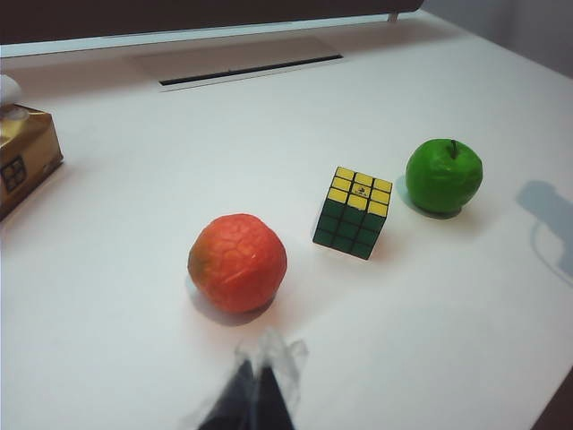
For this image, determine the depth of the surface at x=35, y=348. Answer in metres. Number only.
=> 0.277
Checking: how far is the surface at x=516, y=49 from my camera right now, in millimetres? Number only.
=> 1111
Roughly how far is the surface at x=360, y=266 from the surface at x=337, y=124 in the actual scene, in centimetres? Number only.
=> 26.6
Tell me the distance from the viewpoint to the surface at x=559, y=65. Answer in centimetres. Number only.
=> 105.6
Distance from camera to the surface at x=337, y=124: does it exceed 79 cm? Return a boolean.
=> false
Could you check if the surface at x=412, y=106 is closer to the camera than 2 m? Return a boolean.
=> true
